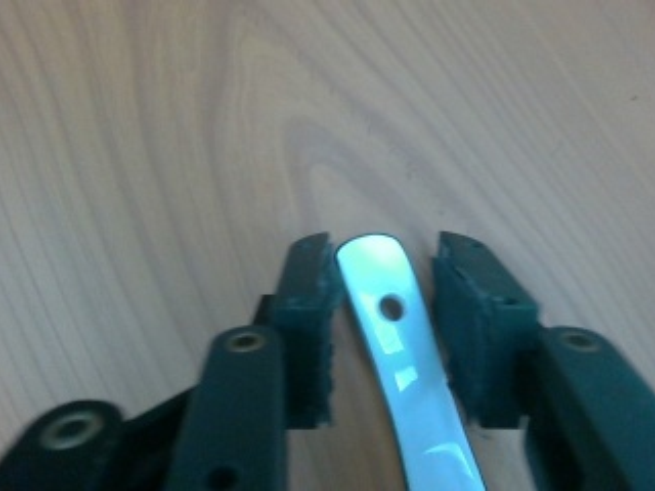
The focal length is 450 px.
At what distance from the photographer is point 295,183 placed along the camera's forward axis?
122mm

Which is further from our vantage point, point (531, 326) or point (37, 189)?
point (37, 189)

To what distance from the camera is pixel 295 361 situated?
0.239 ft

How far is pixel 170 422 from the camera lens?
0.213 ft

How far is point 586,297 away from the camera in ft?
0.358

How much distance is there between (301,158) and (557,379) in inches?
3.35

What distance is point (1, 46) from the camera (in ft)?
0.457

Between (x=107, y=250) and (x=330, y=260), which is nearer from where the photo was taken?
(x=330, y=260)

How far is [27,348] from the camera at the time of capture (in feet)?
0.394

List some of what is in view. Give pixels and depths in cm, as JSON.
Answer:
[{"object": "metal handle", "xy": [396, 338], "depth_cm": 9.1}]

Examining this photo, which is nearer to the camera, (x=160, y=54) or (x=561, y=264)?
(x=561, y=264)

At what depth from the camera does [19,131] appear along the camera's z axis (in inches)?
5.22

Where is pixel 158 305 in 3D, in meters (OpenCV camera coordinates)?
(-0.044, 0.016, 0.119)

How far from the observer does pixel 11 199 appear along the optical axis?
129 millimetres

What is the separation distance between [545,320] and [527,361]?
0.148 ft

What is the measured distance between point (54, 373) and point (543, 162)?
14.1 cm

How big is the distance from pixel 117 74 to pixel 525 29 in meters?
0.120

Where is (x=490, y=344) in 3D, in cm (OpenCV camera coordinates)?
(2.6, 1.6, 7.1)
